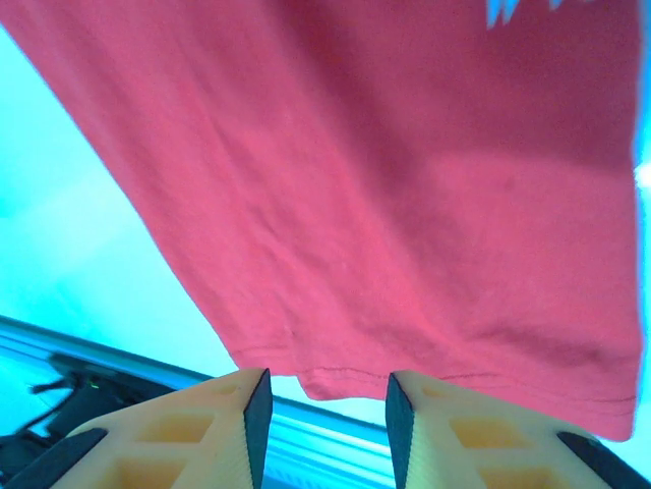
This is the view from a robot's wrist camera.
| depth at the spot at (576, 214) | 0.119 m |
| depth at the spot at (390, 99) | 0.120 m |
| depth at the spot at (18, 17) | 0.161 m |
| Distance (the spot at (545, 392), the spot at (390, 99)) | 0.142 m |
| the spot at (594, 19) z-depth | 0.090 m |
